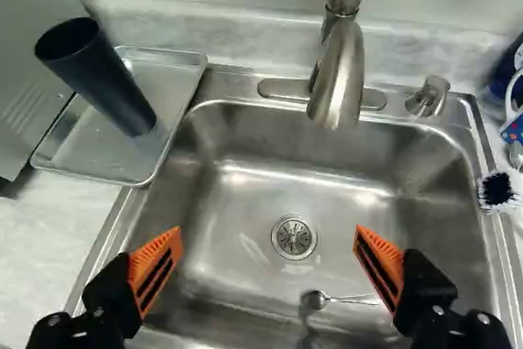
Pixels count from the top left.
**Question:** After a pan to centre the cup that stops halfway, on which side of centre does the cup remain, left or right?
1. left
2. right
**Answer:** 1.

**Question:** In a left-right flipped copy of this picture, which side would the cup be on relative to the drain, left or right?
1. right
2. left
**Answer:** 1.

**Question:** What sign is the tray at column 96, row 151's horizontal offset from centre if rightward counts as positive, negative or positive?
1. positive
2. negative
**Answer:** 2.

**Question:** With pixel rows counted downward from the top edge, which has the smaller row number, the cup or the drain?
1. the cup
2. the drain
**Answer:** 1.

